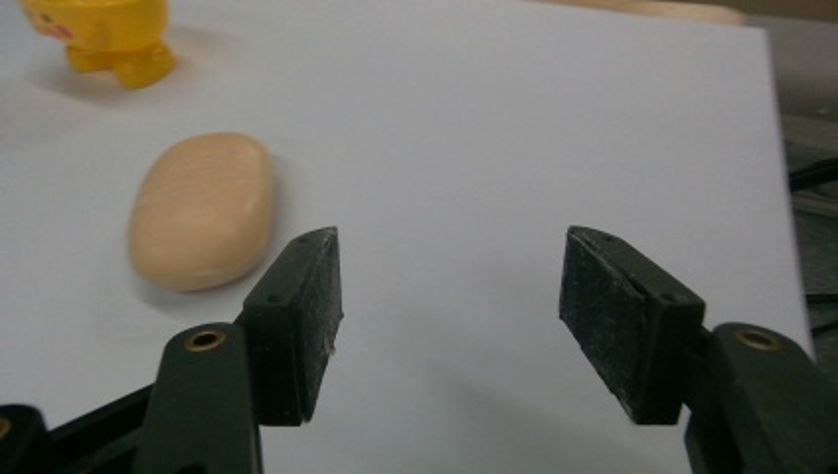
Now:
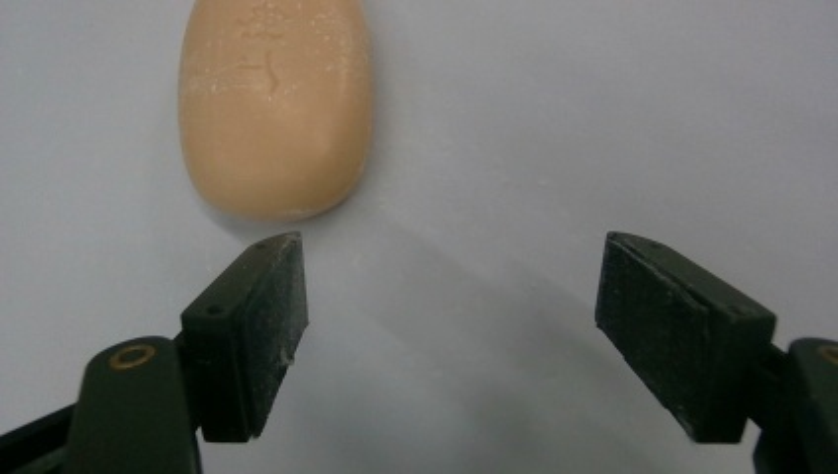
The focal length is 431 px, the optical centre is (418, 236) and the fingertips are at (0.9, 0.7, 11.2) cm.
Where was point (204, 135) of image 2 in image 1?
[145, 227]
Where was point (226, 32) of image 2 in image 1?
[172, 169]
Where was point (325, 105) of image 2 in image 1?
[235, 202]
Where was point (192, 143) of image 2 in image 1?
[135, 234]
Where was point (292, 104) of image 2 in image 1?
[211, 203]
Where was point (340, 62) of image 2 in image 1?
[250, 179]
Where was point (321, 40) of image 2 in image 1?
[237, 168]
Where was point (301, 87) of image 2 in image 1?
[219, 193]
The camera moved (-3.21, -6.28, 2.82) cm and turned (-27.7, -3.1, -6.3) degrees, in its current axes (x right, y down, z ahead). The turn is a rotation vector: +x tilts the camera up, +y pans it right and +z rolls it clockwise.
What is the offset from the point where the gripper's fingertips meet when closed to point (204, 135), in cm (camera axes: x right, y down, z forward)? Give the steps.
Same point in image 1: (145, 227)
Lens distortion: small
Without the rotation = (145, 227) rotated by (27.7, 3.1, 6.3) degrees = (152, -32)
Disparity in y = -32 - 135 = -167 px
Pixels from centre = -32 - 236 = -268 px
Depth = (focal length · move down - pixels from centre · move ahead) / disparity = (431 · (-6.28) - (-268) · 2.82) / (-167) = (-2706.68 - (-755.76)) / (-167) = -1950.92 / (-167) = 11.7 cm
Right of the camera = (x - centre x) · depth / focal length = (204 - 418) · 11.7 / 431 = -5.8 cm
Down from the camera = (y - centre y) · depth / focal length = (135 - 236) · 11.7 / 431 = -2.7 cm
Offset = (right, down, depth) - fingertips = (-5.8, -2.7, 11.7) - (0.9, 0.7, 11.2) = (-6.7, -3.4, 0.5) cm
Is that point where the fingertips would close? no
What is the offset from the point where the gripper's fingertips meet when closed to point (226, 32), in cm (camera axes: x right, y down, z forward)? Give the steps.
Same point in image 1: (172, 169)
Lens distortion: small
Without the rotation = (172, 169) rotated by (27.7, 3.1, 6.3) degrees = (171, -111)
Disparity in y = -111 - 32 = -143 px
Pixels from centre = -111 - 236 = -347 px
Depth = (focal length · move down - pixels from centre · move ahead) / disparity = (431 · (-6.28) - (-347) · 2.82) / (-143) = (-2706.68 - (-978.54)) / (-143) = -1728.14 / (-143) = 12.1 cm
Right of the camera = (x - centre x) · depth / focal length = (226 - 418) · 12.1 / 431 = -5.4 cm
Down from the camera = (y - centre y) · depth / focal length = (32 - 236) · 12.1 / 431 = -5.7 cm
Offset = (right, down, depth) - fingertips = (-5.4, -5.7, 12.1) - (0.9, 0.7, 11.2) = (-6.3, -6.4, 0.9) cm
Is that point where the fingertips would close? no
